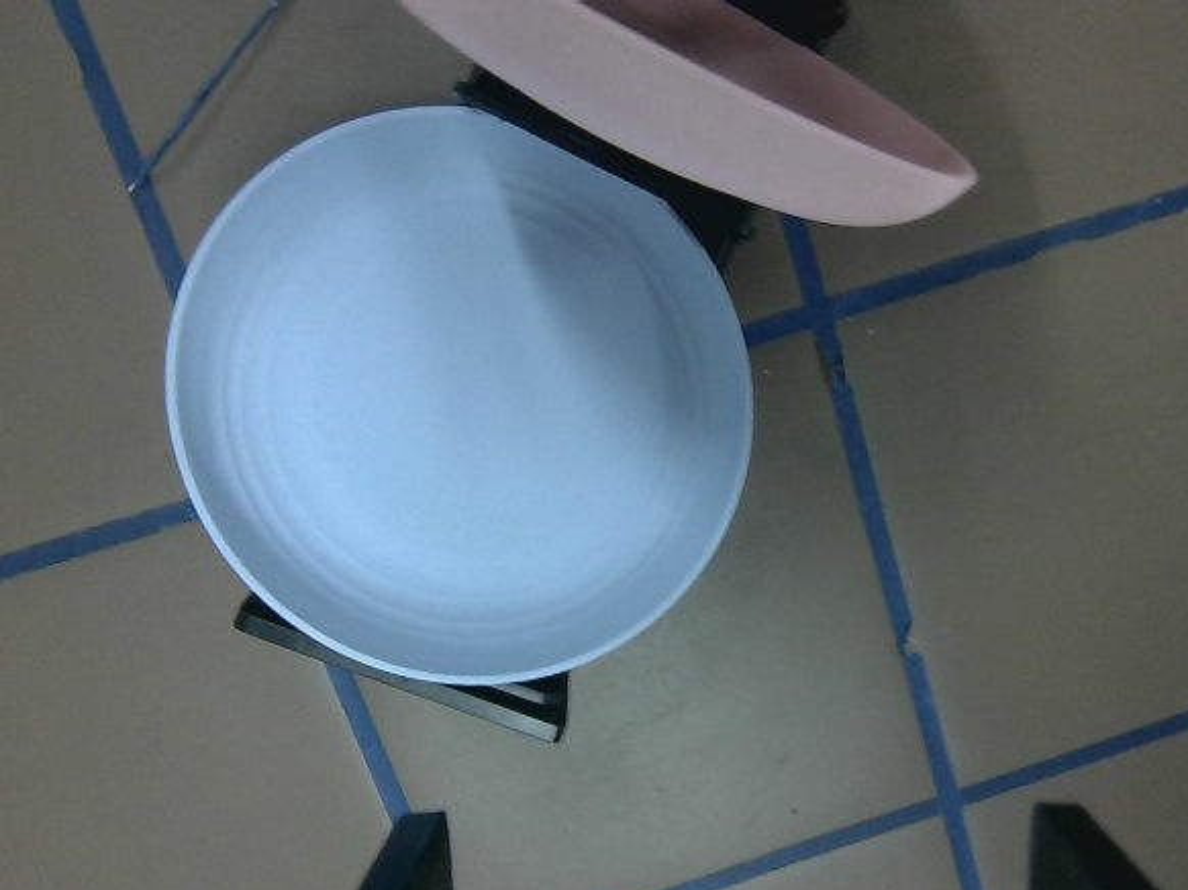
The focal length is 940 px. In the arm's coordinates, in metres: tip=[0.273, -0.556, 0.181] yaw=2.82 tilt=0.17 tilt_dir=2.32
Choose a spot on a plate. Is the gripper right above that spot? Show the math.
Plate: at (460, 388)
Where the gripper would land: (613, 549)
Gap right in the picture ≈ -0.055 m
Gap up in the picture ≈ 0.061 m
Picture right, in the arm's axes = (cos(yaw), sin(yaw)) = (cos(2.82), sin(2.82)) = (-0.949, 0.316)
Picture up, in the arm's axes = (-sin(yaw), cos(yaw)) = (-0.316, -0.949)
Move = gap right × picture right + gap up × picture up = -0.055 × (-0.949, 0.316) + 0.061 × (-0.316, -0.949) = (0.033, -0.075) m
Target = tip + move = (0.273, -0.556) + (0.033, -0.075) = (0.306, -0.631) m
Distance to move = √(0.033² + (-0.075)²) = 0.082 m
Lined up (within 0.02 m)? 0.082 ≥ 0.02, so no
